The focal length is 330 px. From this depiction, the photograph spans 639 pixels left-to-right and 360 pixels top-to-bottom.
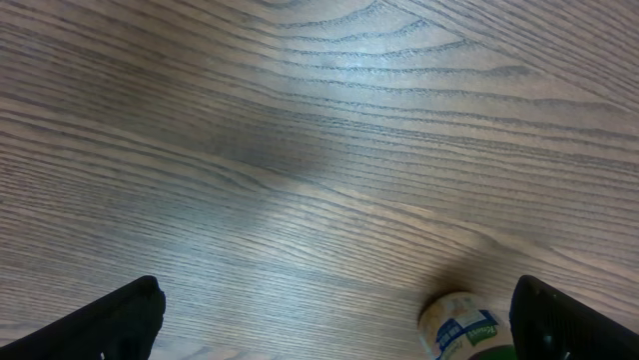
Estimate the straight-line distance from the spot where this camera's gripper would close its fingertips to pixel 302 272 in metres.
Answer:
0.17

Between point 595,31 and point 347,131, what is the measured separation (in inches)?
7.21

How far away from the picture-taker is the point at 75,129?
0.641ft

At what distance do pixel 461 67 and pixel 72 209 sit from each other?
0.28 m

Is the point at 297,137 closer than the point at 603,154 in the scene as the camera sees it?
Yes

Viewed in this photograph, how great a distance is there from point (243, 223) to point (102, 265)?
10.5cm

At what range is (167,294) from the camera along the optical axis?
0.802 ft

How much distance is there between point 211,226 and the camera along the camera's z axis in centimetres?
23.0

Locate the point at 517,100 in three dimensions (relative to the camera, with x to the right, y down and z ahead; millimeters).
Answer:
(140, -57, 230)

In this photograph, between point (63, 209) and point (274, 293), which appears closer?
point (63, 209)

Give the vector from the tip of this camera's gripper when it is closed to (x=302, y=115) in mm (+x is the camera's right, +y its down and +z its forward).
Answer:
(-12, -76, 117)

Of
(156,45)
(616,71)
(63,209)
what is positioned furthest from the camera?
(616,71)

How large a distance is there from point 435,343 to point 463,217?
10.3 centimetres

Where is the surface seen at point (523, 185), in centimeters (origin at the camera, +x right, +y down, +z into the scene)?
(16.0, 0.4, 25.6)

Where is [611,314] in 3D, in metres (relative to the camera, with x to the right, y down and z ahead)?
(0.294, 0.135, 0.325)

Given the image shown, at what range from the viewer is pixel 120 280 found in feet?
0.77

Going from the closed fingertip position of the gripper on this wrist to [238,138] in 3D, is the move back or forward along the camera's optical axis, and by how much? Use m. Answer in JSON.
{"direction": "forward", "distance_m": 0.116}

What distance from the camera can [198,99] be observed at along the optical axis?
0.655 ft

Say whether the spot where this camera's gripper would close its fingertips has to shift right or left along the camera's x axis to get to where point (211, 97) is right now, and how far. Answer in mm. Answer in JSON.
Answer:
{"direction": "left", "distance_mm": 68}

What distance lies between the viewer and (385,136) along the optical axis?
0.23 meters

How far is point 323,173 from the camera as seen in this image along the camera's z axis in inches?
8.98

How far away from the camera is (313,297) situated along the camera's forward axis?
265 mm

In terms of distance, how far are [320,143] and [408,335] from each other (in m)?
0.20

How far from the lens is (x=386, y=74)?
21.1 centimetres

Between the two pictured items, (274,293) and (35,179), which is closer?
(35,179)

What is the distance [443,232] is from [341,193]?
9.3cm

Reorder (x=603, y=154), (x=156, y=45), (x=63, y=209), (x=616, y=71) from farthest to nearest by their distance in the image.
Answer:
(x=603, y=154)
(x=616, y=71)
(x=63, y=209)
(x=156, y=45)
